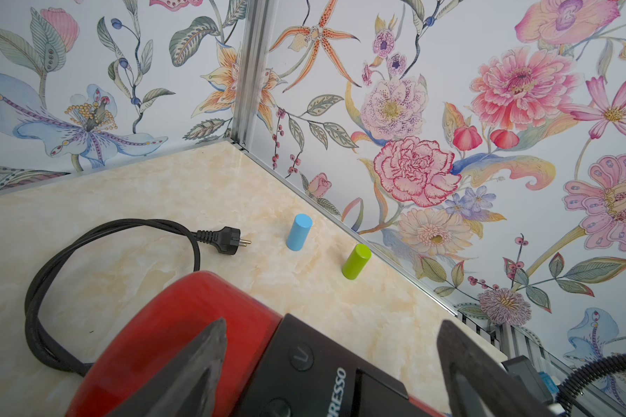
In the left-right direction, the green cylinder at (360, 254) is displaced from the claw by 0.045 m right.
From the lens, the green cylinder at (360, 254) is about 0.384 m away.
Moving straight along its axis, the tool tip reaches the level of the plug at (225, 239) after 0.212 m.
Compared with the jaws, the plug at (225, 239) is off to the left.
Measured against the claw, the blue cylinder at (302, 223) lies left.
